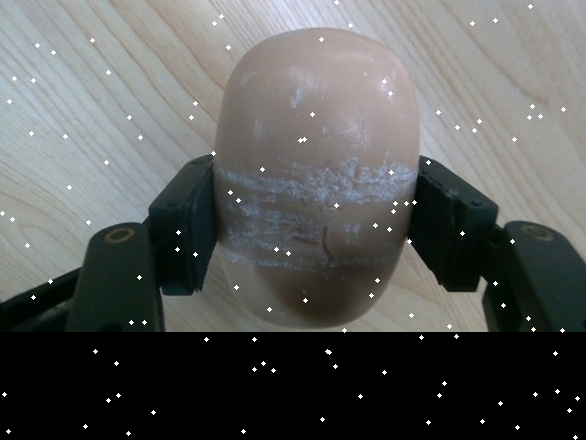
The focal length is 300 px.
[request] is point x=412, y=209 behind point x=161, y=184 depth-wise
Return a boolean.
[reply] False
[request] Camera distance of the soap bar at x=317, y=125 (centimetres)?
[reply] Depth: 6.0 centimeters.
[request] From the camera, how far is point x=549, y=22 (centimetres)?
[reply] I'd estimate 12.2 centimeters.
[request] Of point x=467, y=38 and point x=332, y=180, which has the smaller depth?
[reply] It looks like point x=332, y=180 is nearer.
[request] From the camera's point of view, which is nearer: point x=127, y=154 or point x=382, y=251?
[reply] Point x=382, y=251.
